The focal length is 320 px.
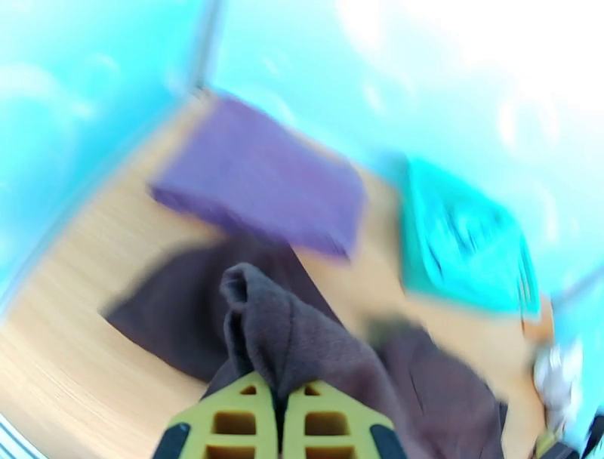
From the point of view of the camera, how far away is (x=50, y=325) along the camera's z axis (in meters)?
0.294

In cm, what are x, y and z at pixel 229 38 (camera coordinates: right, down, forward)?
(-11.7, -41.1, 57.4)

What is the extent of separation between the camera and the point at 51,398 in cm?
24.8

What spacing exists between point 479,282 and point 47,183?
2.270ft

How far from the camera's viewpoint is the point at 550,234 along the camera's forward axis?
588 mm

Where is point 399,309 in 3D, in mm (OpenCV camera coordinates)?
(182, 122, 470)

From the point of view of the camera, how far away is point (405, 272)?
1.628 feet

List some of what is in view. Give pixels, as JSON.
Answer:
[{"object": "trousers", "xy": [287, 331]}]

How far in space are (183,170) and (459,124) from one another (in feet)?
1.717

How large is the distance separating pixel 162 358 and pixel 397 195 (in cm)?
52.6

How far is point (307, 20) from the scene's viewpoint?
50.1 cm

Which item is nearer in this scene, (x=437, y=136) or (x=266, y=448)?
(x=266, y=448)

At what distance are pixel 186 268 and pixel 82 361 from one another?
185 mm

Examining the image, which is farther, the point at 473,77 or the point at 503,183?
the point at 503,183

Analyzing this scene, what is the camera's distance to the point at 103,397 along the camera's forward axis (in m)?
0.277

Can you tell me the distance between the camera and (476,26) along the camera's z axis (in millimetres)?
381

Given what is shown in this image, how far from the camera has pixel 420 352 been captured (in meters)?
0.397

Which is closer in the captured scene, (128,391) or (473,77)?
(128,391)
